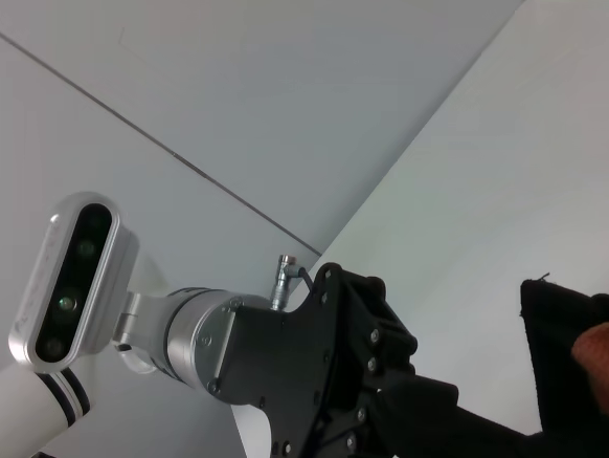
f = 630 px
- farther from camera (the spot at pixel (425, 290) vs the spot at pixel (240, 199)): The spot at pixel (240, 199)
